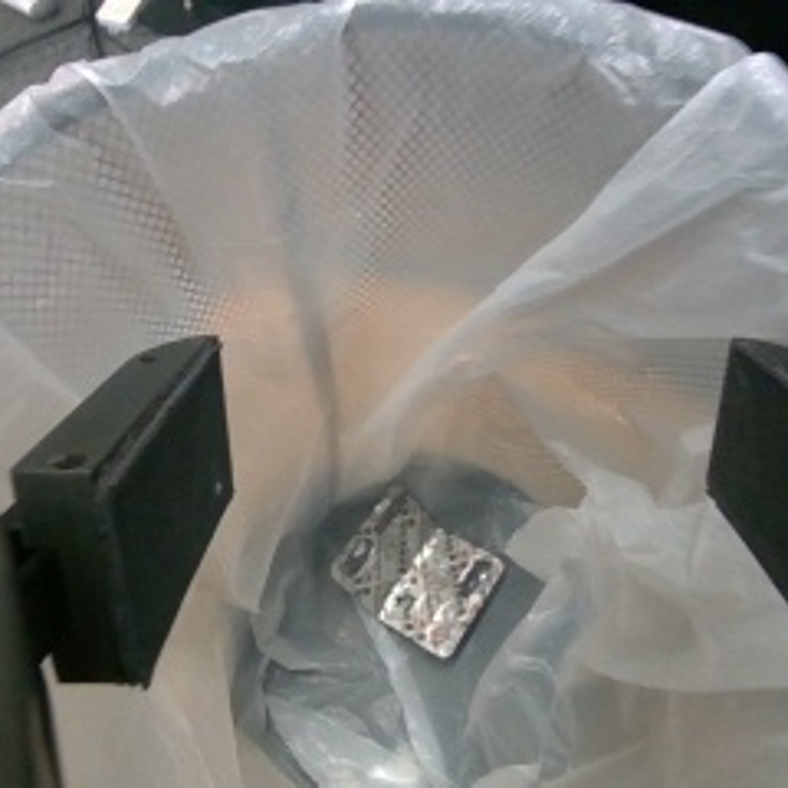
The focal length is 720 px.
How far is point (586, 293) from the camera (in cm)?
20.5
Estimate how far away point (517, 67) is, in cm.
17.5
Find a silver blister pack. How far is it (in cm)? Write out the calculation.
Position in the image: (415, 572)
Edges: (360, 532), (477, 617)
Apparent size = √((477 - 360)² + (617 - 532)²) = 145 px
Physical size ≈ 7.1 cm
Distance from the camera = focal length × physical size / apparent size = 720 × 7.1 / 145 = 35.3 cm
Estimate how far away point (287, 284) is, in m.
0.238
